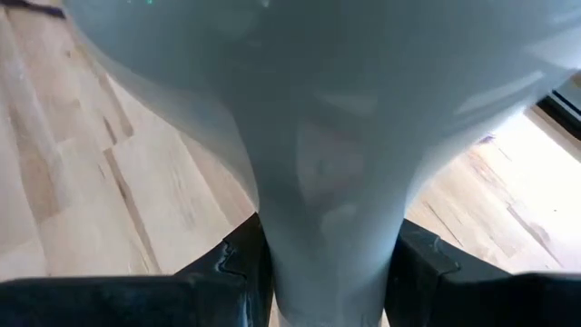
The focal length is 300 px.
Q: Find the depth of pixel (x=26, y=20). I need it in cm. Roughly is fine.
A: approx. 44 cm
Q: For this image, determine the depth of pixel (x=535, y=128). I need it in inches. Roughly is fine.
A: approx. 14 in
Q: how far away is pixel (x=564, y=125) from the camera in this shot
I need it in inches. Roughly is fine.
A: approx. 14 in
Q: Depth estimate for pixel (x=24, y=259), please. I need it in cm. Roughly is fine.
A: approx. 30 cm
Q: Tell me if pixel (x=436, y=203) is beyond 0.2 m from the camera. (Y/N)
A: Y
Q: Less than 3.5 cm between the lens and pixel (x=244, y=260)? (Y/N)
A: N
